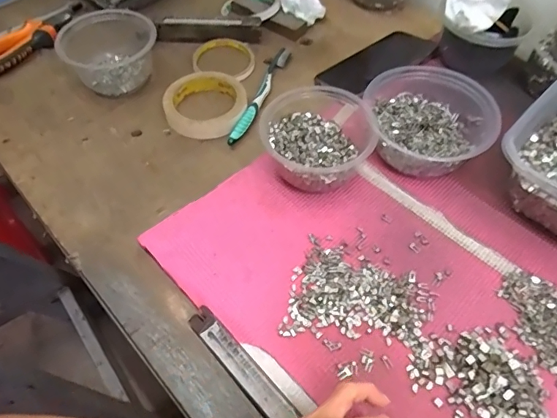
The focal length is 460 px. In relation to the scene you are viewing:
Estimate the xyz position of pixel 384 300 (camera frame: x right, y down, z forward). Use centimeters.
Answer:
(9.3, 8.1, 40.0)

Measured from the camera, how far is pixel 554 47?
0.530m

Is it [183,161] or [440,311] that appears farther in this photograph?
[183,161]

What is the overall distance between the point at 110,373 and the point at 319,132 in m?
0.731

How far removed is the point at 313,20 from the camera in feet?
2.165

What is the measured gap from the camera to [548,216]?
0.422 metres

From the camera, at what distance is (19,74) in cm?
59.9

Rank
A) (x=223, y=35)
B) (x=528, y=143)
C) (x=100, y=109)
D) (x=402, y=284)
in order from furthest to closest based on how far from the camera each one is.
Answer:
(x=223, y=35) > (x=100, y=109) > (x=528, y=143) > (x=402, y=284)

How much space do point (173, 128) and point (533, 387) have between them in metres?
0.436

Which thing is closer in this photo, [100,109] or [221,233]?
[221,233]

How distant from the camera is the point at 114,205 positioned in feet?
1.556

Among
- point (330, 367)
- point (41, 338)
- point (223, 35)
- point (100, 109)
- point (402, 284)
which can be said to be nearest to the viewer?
point (330, 367)

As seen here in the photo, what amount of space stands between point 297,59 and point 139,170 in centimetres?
26.4

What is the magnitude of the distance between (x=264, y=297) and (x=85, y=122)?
311 mm

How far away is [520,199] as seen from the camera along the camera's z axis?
17.22 inches

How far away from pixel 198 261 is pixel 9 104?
340 mm

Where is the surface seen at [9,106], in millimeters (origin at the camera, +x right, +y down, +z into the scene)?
(-330, -126, 561)

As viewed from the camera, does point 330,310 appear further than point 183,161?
No

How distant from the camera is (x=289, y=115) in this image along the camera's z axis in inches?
18.93

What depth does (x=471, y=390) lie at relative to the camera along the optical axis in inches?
14.03

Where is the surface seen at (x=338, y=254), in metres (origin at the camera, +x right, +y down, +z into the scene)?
(0.056, 0.043, 0.430)

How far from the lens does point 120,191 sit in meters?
0.486

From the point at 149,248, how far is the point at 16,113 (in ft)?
0.879
